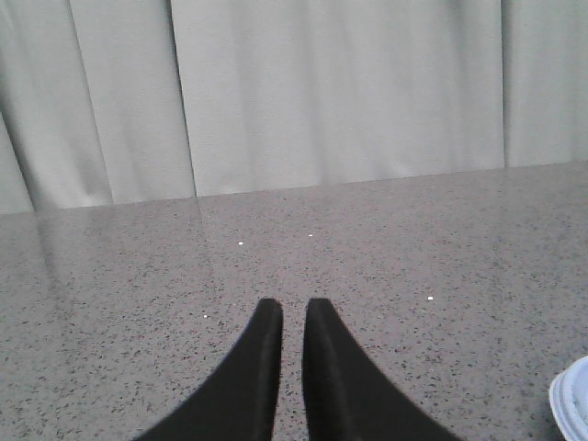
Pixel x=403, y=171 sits 25.3 inches from the camera.
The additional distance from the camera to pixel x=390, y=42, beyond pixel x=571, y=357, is 13.4 inches.
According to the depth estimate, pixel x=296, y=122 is 24.6 inches from the camera.
